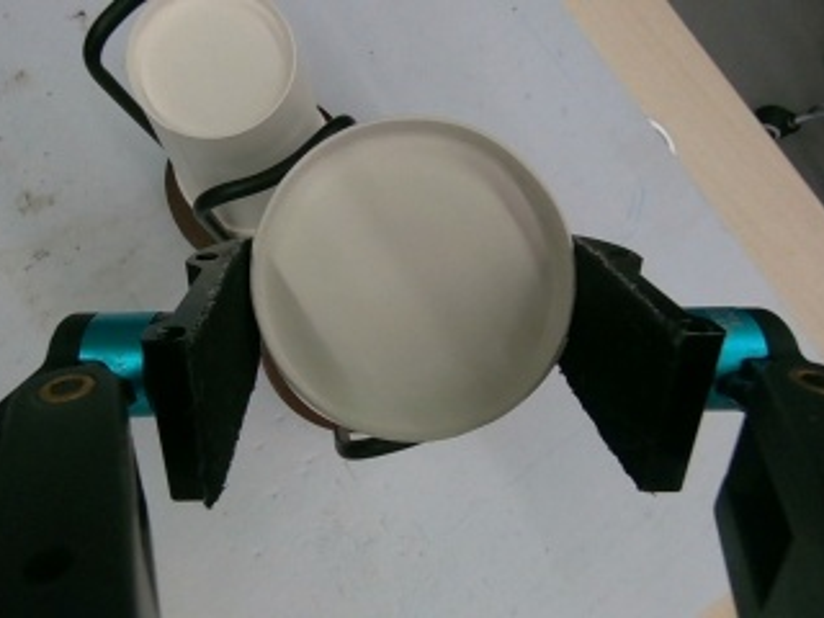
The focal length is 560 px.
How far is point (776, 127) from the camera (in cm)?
102.3
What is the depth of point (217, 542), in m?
0.306
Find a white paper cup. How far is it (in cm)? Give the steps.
Location: (220, 88)
Edge pixels: (147, 112), (295, 44)
Span in pixels = sqrt((295 - 147)**2 + (112 - 44)**2) = 163 px
Actual span ~ 5.2 cm
Depth = focal length * actual span / span in pixels = 560 * 5.2 / 163 = 17.9 cm
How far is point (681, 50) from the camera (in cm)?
35.8
